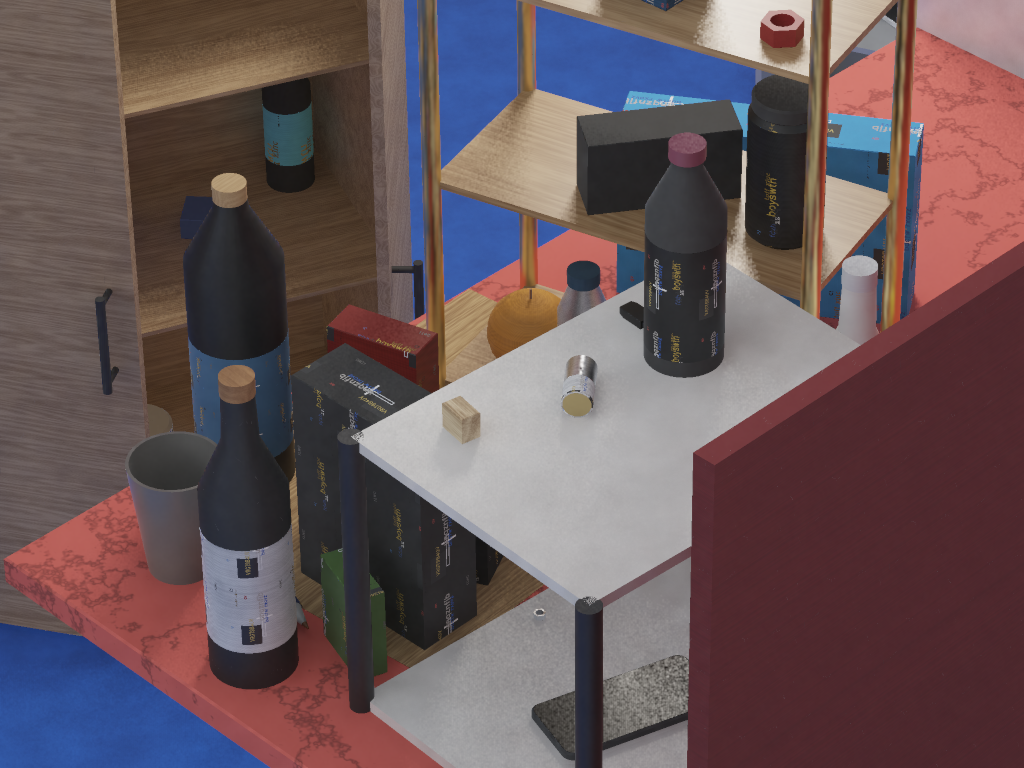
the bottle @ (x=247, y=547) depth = 3.4 m
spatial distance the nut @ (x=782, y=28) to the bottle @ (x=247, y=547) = 0.6 m
